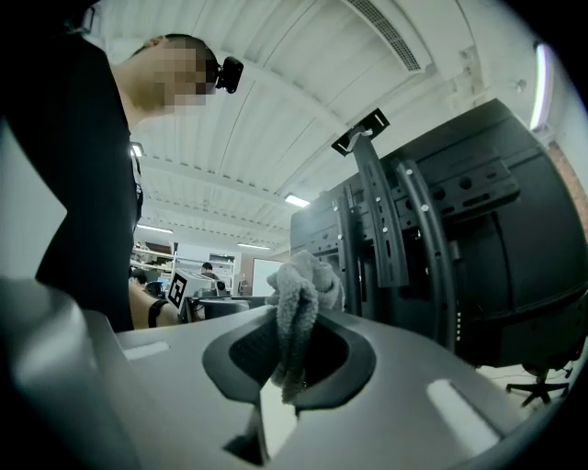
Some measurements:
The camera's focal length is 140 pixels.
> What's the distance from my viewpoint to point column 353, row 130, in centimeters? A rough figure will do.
It's roughly 46 cm from the lens.
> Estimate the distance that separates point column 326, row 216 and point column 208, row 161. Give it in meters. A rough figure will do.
I get 2.18 m.
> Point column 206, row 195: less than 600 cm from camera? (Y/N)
Y
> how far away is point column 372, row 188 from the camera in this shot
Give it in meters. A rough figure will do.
0.37 m or so.
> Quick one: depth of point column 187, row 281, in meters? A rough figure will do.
Approximately 0.19 m.
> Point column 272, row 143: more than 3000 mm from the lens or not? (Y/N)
N
